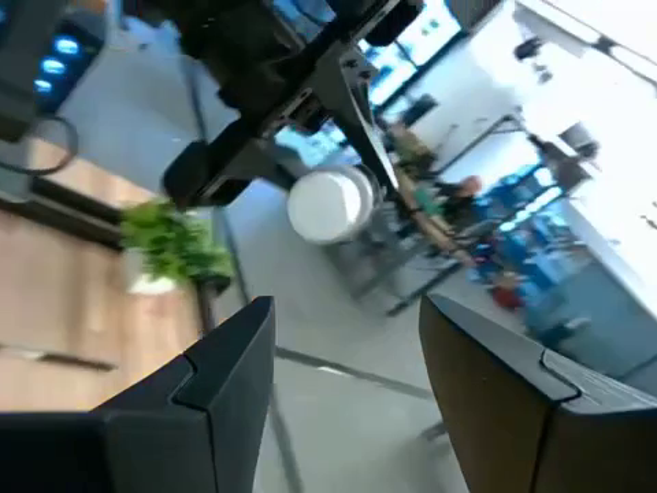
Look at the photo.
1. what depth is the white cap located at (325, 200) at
193 millimetres
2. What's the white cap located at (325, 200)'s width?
33 millimetres
